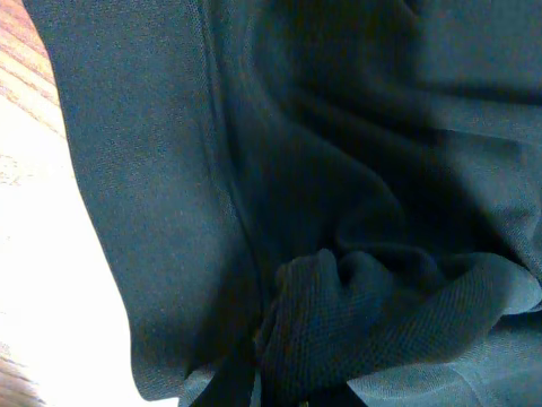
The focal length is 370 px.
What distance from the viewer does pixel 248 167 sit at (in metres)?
0.167

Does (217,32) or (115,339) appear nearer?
(217,32)

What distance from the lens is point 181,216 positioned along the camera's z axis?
0.166m

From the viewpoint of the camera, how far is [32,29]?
0.504 ft

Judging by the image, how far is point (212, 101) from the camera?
0.158 meters

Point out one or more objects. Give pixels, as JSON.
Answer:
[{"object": "shirt", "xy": [365, 305]}]

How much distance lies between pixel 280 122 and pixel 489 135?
98 mm

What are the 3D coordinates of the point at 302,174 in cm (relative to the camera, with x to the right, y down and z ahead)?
(1.4, -1.3, 16.6)

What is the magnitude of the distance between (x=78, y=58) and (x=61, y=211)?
6.6 cm

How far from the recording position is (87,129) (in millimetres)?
158

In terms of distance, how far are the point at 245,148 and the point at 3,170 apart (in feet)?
0.342

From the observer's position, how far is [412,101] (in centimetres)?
16.4

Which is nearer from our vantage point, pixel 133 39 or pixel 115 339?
pixel 133 39

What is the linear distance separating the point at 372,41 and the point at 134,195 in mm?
124

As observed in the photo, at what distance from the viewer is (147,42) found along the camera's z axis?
150 mm

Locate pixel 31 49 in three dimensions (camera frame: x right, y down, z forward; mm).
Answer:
(-101, -65, 154)

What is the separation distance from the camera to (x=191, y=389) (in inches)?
6.82
